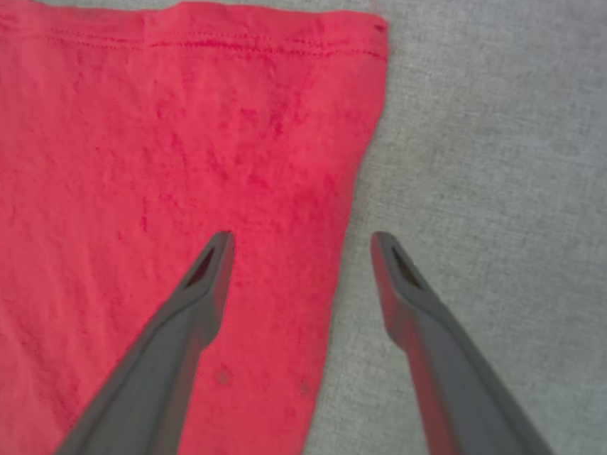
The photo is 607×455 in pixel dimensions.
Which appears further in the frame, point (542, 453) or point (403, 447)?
point (403, 447)

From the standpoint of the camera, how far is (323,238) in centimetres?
15.5

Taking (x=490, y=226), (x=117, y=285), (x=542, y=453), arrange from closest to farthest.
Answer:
(x=542, y=453) → (x=490, y=226) → (x=117, y=285)

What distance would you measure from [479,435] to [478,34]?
0.510 feet

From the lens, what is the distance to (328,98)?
15.0 cm

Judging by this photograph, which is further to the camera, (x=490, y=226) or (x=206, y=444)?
(x=206, y=444)

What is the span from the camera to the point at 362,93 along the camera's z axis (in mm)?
150

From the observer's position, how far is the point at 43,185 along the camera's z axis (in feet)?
0.57

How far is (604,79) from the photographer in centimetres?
14.0

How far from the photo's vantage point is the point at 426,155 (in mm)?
149

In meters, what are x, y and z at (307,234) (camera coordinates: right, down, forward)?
(0.002, 0.003, 0.156)

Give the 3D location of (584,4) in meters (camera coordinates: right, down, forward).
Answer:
(0.120, -0.096, 0.141)

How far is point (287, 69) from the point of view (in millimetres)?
154

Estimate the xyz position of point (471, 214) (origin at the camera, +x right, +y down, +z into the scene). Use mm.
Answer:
(72, -6, 148)

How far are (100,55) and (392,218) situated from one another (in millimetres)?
163

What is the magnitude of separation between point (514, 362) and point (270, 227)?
121 mm

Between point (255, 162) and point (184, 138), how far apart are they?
1.45 inches

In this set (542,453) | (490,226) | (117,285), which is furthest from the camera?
(117,285)

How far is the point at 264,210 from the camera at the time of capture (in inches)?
6.22

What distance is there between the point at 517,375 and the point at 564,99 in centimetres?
12.0

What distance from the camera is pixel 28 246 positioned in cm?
17.7

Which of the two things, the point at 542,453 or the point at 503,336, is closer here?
the point at 542,453

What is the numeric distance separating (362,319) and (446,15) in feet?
0.45
